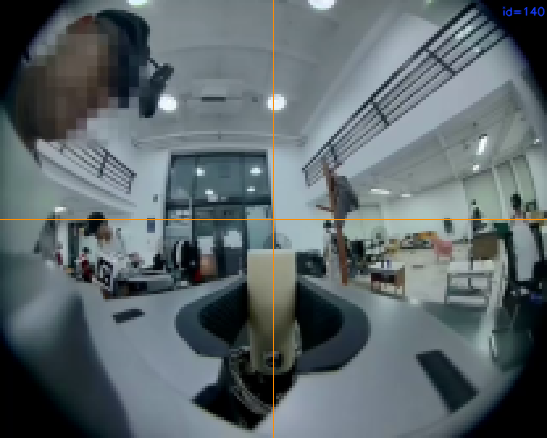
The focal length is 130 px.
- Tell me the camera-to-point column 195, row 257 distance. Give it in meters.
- about 3.15 metres
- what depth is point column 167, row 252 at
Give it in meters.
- about 3.26 metres
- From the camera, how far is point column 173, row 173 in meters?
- about 3.72 metres
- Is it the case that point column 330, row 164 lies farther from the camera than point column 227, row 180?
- no
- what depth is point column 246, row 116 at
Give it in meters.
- about 3.58 metres
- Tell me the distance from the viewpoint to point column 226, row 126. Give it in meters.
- about 3.75 metres
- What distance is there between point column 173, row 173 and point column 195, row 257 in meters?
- about 3.02 metres
